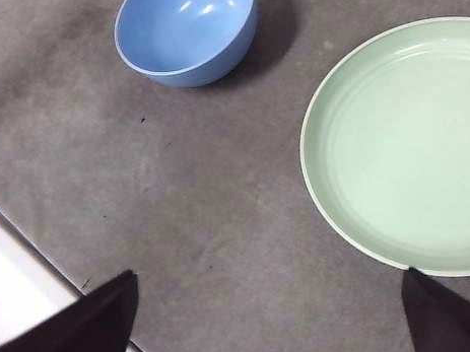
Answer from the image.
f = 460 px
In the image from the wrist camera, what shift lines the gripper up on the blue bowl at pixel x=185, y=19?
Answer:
Left by 8.6 cm, up by 5.0 cm.
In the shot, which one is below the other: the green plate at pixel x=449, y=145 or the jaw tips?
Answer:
The jaw tips.
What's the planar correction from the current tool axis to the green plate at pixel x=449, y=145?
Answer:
Right by 13.2 cm, down by 3.1 cm.
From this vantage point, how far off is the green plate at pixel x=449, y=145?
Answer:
~34.1 cm.
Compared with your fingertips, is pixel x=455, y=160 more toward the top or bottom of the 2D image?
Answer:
Top.
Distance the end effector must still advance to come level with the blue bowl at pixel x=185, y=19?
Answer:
~38.6 cm.
